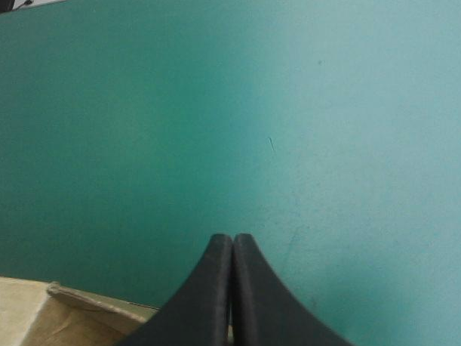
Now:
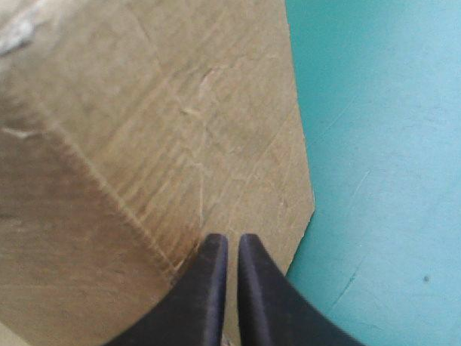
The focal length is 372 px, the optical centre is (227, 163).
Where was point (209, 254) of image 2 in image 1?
on the gripper
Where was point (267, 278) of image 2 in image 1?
on the gripper
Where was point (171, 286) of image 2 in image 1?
on the gripper
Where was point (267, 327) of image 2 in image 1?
on the gripper
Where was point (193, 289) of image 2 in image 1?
on the gripper
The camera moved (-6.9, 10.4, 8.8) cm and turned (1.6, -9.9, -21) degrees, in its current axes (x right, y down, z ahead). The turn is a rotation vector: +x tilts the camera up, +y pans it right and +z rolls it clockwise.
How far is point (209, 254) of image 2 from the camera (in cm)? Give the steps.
Match in image 1: it moves with the camera, so can't triangulate
Depth: about 10.1 cm
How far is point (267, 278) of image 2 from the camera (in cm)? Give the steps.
Match in image 1: it moves with the camera, so can't triangulate
Depth: about 9.0 cm
